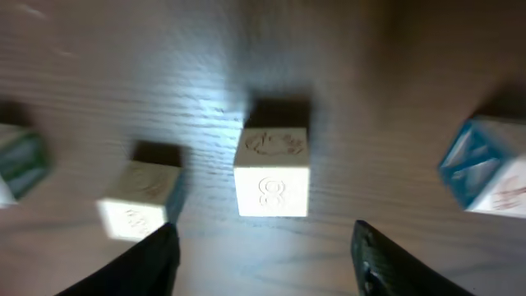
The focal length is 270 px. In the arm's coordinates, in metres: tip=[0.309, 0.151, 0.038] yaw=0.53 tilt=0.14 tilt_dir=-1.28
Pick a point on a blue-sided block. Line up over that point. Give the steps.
Blue-sided block: pixel (485, 168)
Where the gripper would land: (262, 202)
Error right in the image ≈ 0.088 m
Error up in the image ≈ 0.018 m
Image right, in the arm's axes = (cos(yaw), sin(yaw)) = (cos(0.53), sin(0.53)) = (0.863, 0.506)
Image up, in the arm's axes = (-sin(yaw), cos(yaw)) = (-0.506, 0.863)
Move = error right × image right + error up × image up = 0.088 × (0.863, 0.506) + 0.018 × (-0.506, 0.863) = (0.067, 0.060) m
Goal = tip + move = (0.309, 0.151) + (0.067, 0.060) = (0.376, 0.211) m
Distance to move = √(0.067² + 0.060²) = 0.090 m
Lined up already (within 0.02 m)? 0.090 ≥ 0.02, so no
